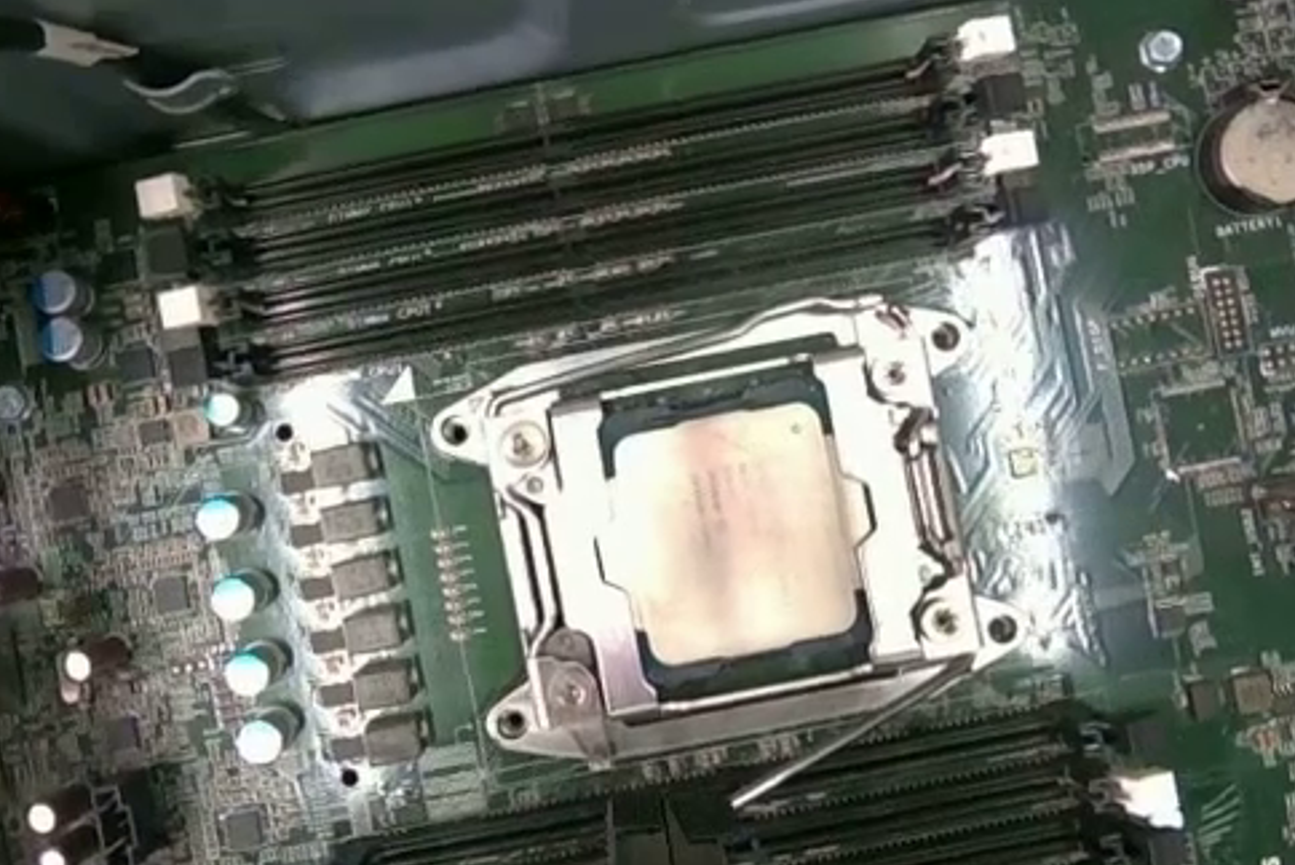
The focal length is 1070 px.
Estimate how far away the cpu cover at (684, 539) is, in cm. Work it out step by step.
Physical size ≈ 8.2 cm
Endpoints: (509, 575), (947, 487)
Apparent size = √((947 − 509)² + (575 − 487)²) = 447 px
Distance = focal length × physical size / apparent size = 1070 × 8.2 / 447 = 19.6 cm
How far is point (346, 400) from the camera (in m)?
0.201
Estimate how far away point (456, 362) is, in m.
0.201
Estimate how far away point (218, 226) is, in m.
0.192
